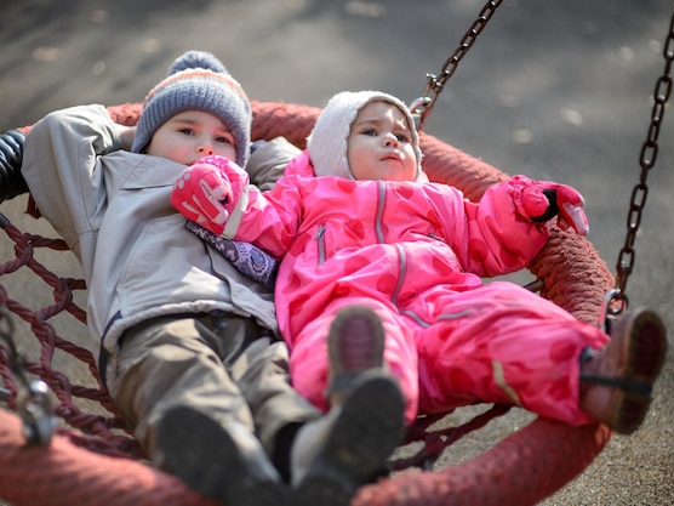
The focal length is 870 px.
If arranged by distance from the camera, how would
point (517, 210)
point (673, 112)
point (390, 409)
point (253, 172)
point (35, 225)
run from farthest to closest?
1. point (673, 112)
2. point (35, 225)
3. point (253, 172)
4. point (517, 210)
5. point (390, 409)

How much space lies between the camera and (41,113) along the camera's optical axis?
411 cm

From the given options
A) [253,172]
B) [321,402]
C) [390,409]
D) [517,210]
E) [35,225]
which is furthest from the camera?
[35,225]

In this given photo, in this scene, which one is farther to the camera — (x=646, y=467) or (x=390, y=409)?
(x=646, y=467)

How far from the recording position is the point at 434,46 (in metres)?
4.84

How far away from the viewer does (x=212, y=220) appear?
186cm

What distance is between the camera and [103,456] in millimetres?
1369

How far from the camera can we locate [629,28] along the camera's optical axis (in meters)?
5.04

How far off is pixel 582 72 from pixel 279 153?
2838 millimetres

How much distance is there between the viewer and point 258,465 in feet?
4.13

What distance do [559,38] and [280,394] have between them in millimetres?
4018

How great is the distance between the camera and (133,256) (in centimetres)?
183

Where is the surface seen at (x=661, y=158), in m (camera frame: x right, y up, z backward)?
(1.53, 0.45, -4.14)

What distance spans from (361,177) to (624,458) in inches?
51.0

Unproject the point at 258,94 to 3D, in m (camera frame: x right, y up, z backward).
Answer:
(-0.40, 0.81, -4.43)

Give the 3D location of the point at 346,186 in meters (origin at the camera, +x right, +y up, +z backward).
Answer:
(0.02, 0.15, -2.00)

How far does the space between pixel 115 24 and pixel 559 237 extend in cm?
356

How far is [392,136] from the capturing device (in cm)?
211

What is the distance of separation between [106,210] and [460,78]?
305cm

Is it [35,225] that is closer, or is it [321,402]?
[321,402]

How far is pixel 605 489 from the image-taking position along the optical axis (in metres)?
2.56

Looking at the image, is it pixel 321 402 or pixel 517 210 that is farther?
pixel 517 210

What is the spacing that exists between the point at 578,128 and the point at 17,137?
291 cm
